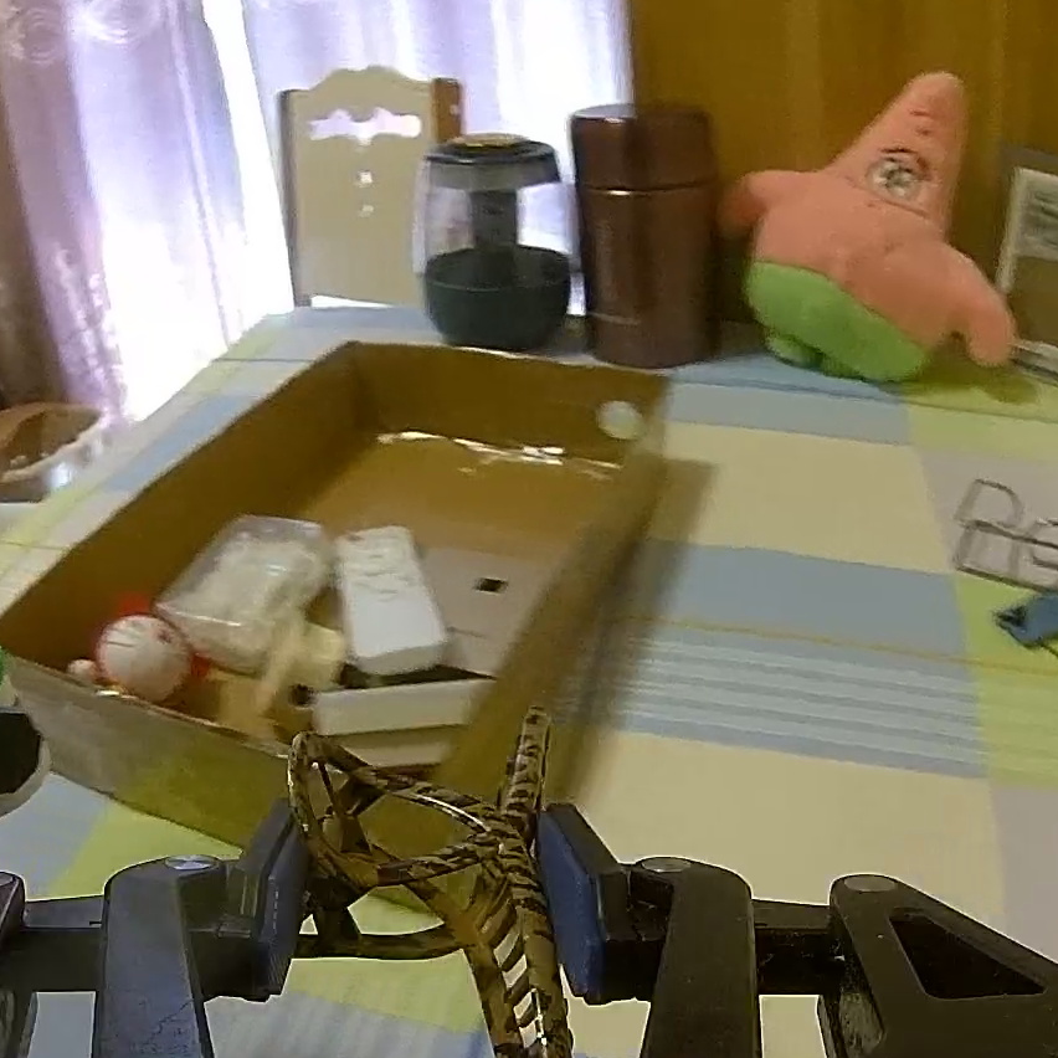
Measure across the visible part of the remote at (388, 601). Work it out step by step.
Real size ≈ 4.1 cm
Edge pixels: (343, 611), (431, 592)
Size in pixels = √((431 − 343)² + (611 − 592)²) = 90 px
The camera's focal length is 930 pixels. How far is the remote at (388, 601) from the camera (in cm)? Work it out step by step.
Distance = focal length × real size ÷ size in pixels = 930 × 4.1 ÷ 90 = 42.4 cm
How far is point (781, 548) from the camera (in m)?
0.463
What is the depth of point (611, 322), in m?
0.674
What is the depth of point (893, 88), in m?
0.574
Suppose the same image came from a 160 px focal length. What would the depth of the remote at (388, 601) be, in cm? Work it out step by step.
Distance = focal length × real size ÷ size in pixels = 160 × 4.1 ÷ 90 = 7.3 cm
